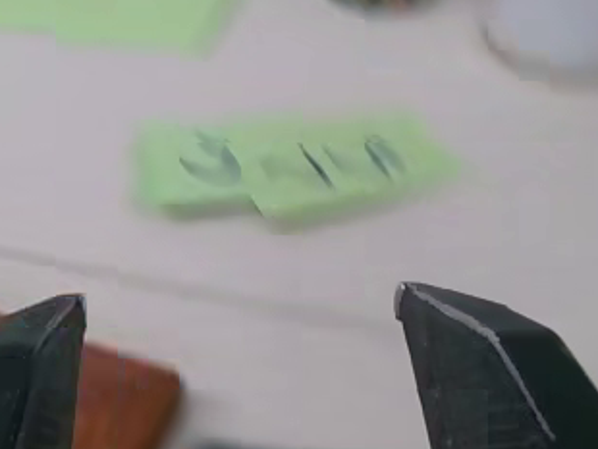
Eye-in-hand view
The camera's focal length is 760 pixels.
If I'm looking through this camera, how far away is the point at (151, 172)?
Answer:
About 28.1 cm
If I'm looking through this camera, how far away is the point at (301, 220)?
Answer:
About 26.9 cm
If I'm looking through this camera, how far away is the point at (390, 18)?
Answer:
About 39.3 cm
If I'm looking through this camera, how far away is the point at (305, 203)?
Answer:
About 27.4 cm
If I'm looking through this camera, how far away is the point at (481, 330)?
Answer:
About 8.3 cm
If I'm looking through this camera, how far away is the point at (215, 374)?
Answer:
About 21.1 cm
